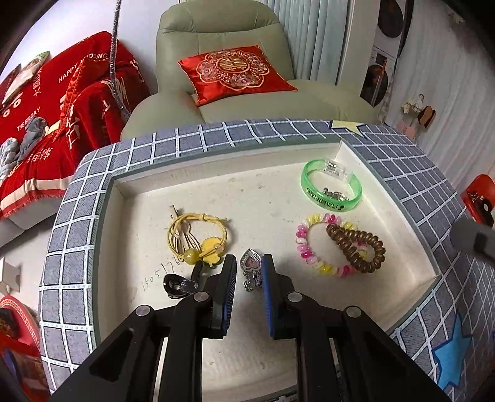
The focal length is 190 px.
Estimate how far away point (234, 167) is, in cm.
21.0
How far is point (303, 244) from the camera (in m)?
0.160
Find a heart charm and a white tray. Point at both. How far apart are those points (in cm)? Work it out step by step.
Heart charm: pixel (249, 269), depth: about 14.3 cm
White tray: pixel (346, 155), depth: about 22.2 cm
Difference across the image: about 17.6 cm
Depth difference = 22.2 - 14.3 = 7.9 cm
Straight-line distance = sqrt(difference across the image^2 + depth difference^2) = sqrt(17.6^2 + 7.9^2) = 19.3 cm
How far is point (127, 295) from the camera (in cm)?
12.5
